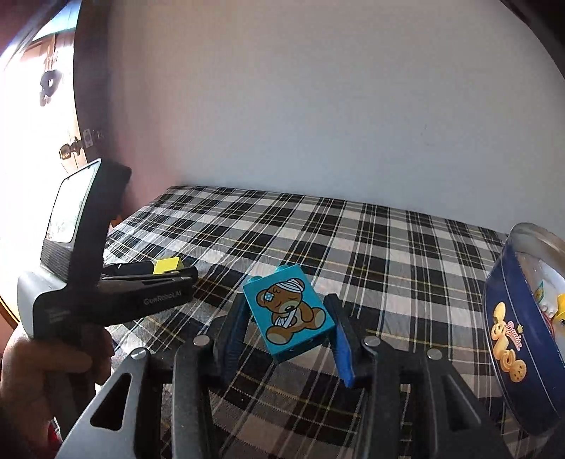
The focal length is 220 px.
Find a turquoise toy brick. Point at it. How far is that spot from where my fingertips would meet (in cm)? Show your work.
Where the fingertips would meet: pixel (286, 302), depth ≈ 12.9 cm
Turquoise toy brick: pixel (287, 322), depth ≈ 8.9 cm
Forward = object depth - fingertip depth = 8.9 - 12.9 = -4.0 cm
Right of the fingertips ≈ 0.0 cm
Down from the fingertips ≈ -0.2 cm
Distance = √(forward² + right² + down²) = √((-4.0)² + 0.0² + (-0.2)²) = 4.0 cm
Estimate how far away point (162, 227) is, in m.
0.316
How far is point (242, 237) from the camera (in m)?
0.273
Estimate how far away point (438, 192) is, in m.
0.265
